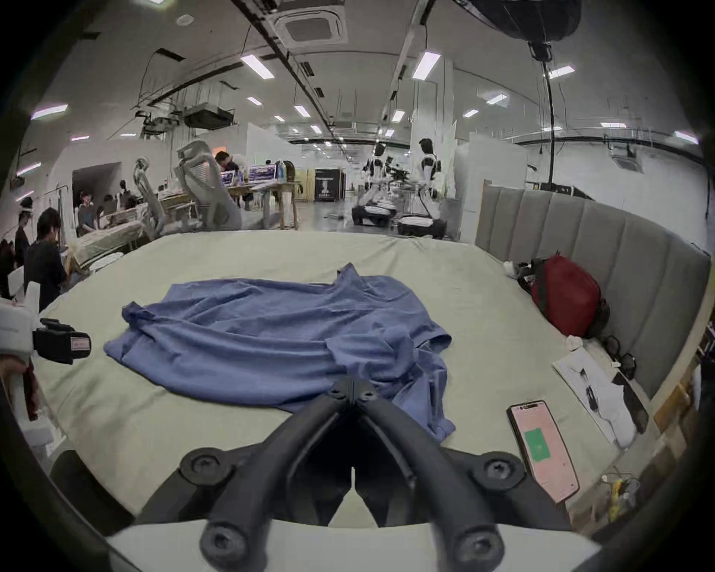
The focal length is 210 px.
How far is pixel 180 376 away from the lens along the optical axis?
0.216 meters

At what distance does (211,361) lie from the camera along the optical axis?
25.7cm

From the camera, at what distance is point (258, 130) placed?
535.2 cm

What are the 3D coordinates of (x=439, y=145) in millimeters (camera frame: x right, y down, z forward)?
(2239, -3818, 4665)

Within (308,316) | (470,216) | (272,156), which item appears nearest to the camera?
(308,316)

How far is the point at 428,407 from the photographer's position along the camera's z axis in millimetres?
211

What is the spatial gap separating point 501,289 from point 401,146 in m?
7.493

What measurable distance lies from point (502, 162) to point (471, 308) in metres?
3.183

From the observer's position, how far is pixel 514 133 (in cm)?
497.6

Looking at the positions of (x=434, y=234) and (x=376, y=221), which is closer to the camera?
(x=434, y=234)

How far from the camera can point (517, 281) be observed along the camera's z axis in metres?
0.595

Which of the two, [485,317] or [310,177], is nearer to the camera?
[485,317]

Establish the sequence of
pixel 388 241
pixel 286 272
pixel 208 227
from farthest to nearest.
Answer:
1. pixel 208 227
2. pixel 388 241
3. pixel 286 272

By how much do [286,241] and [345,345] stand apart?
0.679 m

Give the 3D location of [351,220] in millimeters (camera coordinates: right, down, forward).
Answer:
(-129, -1390, 4320)

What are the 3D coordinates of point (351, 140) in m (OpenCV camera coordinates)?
(-0.209, -5.284, 6.504)

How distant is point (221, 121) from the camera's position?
4.469 m

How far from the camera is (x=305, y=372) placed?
0.268 m

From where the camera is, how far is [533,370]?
273mm

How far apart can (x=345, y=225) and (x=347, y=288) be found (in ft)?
11.800

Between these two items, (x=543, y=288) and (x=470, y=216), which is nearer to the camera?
(x=543, y=288)

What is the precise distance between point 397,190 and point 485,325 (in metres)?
3.790

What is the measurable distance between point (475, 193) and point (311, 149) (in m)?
6.399
